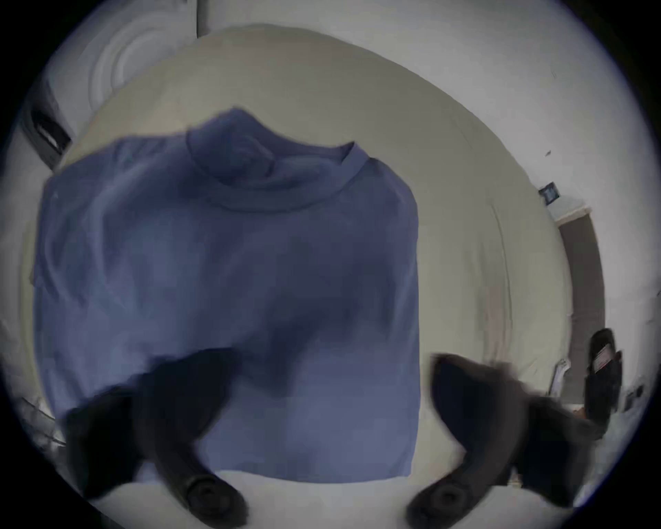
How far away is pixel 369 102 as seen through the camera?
8.60 inches

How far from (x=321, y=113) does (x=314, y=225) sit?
0.152m

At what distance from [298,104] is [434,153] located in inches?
7.70

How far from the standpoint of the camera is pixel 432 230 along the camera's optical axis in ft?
0.604

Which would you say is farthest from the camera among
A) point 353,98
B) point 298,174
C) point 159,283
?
point 353,98

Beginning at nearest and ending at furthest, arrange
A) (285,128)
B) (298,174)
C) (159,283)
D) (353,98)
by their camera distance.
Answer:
(159,283)
(298,174)
(285,128)
(353,98)

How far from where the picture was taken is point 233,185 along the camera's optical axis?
12.5 cm

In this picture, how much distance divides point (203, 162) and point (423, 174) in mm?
232

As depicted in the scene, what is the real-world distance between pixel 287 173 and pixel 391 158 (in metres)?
0.127

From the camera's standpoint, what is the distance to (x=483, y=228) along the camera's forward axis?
224 millimetres

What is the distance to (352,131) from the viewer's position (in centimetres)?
18.6

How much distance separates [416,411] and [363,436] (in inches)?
2.39

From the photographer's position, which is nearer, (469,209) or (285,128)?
(285,128)

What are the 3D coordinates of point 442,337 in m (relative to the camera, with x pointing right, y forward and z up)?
(0.108, 0.162, -0.070)

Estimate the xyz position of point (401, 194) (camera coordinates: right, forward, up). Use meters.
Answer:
(0.066, 0.169, 0.067)

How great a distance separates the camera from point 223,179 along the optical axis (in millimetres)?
124

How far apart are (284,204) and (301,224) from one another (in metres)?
0.019

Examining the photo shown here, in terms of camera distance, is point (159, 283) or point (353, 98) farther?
point (353, 98)

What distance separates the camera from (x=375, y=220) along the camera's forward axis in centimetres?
15.6

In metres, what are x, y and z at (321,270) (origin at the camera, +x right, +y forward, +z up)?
(-0.007, 0.137, -0.004)

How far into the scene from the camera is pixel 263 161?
13.3cm

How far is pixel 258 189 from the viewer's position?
12.9 centimetres
